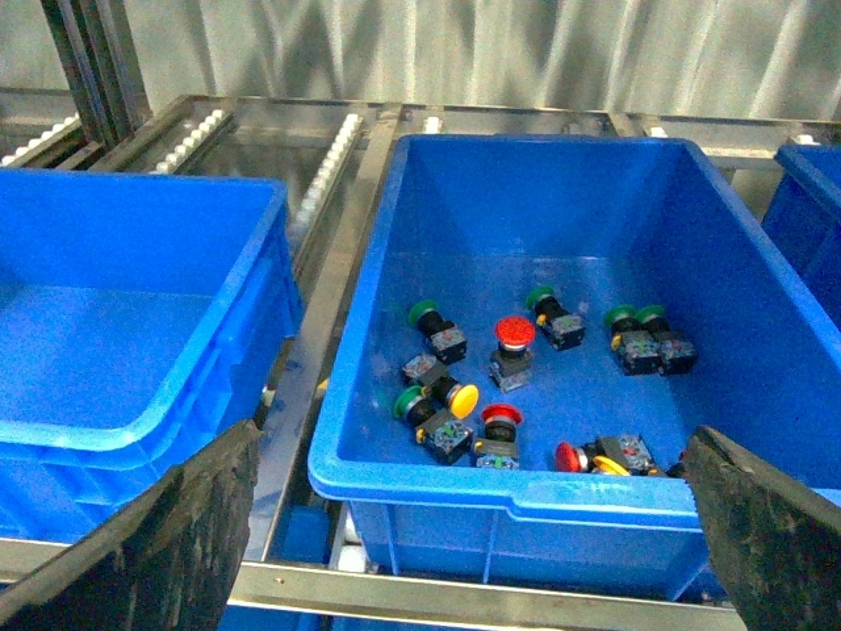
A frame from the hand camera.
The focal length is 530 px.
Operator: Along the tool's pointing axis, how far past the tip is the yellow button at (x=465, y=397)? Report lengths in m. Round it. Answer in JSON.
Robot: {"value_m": 0.33}
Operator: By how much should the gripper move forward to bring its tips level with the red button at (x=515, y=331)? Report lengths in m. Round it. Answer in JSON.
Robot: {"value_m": 0.36}
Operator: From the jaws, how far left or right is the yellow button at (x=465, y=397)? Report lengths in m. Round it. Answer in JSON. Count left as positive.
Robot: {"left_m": -0.04}
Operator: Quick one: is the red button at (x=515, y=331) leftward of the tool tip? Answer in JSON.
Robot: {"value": false}
